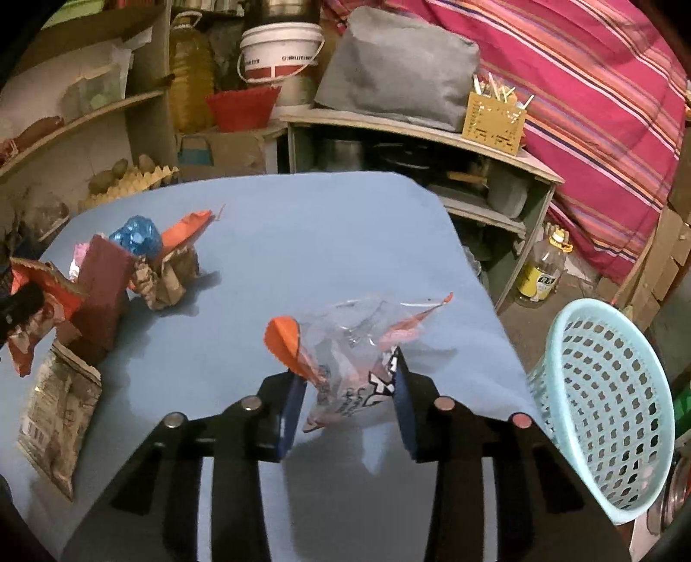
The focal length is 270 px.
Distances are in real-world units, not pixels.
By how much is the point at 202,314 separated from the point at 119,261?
8.7 centimetres

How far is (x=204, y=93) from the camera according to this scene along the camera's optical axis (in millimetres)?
661

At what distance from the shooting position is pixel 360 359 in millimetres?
104

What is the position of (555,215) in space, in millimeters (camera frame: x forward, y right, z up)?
(887, 934, 303)

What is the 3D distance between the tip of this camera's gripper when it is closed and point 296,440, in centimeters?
6.3

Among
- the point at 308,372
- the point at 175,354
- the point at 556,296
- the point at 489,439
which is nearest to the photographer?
the point at 489,439

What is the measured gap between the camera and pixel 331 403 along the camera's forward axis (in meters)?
0.098

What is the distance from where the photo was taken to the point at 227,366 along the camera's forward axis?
16.8 cm

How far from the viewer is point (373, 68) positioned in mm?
562

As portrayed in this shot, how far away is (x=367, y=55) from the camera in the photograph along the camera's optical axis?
538 millimetres

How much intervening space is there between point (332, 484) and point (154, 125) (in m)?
0.954

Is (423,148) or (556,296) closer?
(423,148)

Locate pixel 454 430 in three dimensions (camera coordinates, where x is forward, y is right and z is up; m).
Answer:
(0.061, 0.030, -0.041)

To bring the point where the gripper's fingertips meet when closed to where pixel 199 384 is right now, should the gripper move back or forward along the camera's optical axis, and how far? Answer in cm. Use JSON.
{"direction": "forward", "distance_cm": 2.5}

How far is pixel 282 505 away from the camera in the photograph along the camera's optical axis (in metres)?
0.105

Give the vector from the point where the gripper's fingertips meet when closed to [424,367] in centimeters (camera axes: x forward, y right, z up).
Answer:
(4.6, 5.4, -2.2)

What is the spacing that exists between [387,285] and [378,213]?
12.9 centimetres

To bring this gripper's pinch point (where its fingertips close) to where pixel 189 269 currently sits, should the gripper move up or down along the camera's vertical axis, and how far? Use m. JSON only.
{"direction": "up", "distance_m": 0.049}

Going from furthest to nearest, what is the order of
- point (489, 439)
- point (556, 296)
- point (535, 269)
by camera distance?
point (556, 296) > point (535, 269) > point (489, 439)

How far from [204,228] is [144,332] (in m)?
0.157

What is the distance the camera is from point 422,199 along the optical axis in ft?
1.258

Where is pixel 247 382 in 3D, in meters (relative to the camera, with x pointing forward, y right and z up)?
(0.161, -0.066, -0.066)

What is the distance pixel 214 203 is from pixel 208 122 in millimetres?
683

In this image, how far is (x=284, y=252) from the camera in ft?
0.863

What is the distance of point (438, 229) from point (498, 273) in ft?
2.210

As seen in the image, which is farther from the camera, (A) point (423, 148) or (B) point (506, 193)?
(A) point (423, 148)
